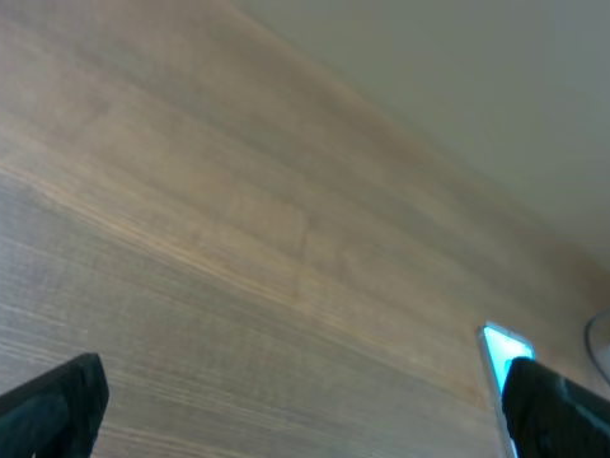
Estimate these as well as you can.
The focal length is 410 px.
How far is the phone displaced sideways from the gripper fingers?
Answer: That's 179 mm to the right.
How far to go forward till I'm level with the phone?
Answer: The phone: 223 mm.
